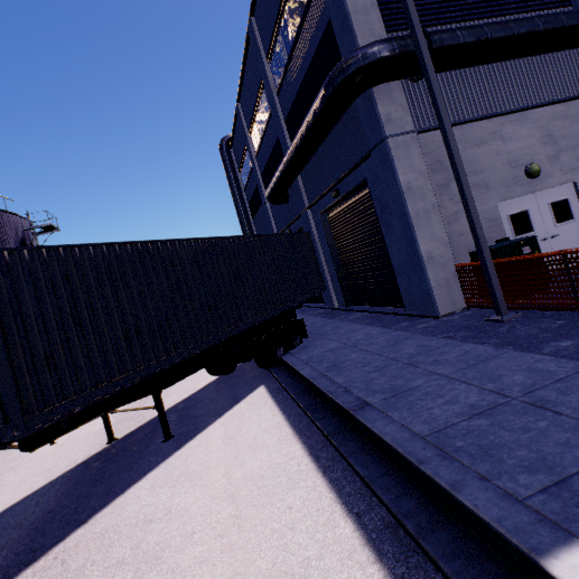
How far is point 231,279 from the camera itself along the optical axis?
8.95 metres

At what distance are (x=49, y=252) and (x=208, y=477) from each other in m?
3.98

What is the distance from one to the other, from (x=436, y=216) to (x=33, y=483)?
1080 cm

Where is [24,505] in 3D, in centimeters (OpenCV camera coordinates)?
(-423, 342, 579)

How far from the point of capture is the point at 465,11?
10.5 m

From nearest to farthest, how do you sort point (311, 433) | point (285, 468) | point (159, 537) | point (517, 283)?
point (159, 537), point (285, 468), point (311, 433), point (517, 283)

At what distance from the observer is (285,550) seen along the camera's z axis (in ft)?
11.0

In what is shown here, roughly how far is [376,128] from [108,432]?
985 centimetres

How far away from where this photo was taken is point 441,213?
399 inches

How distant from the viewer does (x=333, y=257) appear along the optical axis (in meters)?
16.5

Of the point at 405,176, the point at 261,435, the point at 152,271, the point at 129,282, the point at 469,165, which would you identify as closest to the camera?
the point at 261,435

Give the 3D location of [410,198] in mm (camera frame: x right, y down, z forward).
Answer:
(3263, -2480, 9682)

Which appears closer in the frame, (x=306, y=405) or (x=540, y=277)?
(x=306, y=405)

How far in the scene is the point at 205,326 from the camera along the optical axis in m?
7.74

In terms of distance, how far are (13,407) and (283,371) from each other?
19.0ft

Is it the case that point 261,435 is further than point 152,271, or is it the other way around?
point 152,271

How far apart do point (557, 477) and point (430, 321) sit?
23.0 ft

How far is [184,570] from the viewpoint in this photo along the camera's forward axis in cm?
346

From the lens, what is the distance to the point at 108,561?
3.88 m

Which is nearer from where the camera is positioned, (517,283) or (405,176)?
(517,283)

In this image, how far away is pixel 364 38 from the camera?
9.50 m

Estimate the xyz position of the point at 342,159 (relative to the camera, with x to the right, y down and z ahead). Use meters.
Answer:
(1.89, -4.71, 12.73)

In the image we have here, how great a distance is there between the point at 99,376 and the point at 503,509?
5252 mm
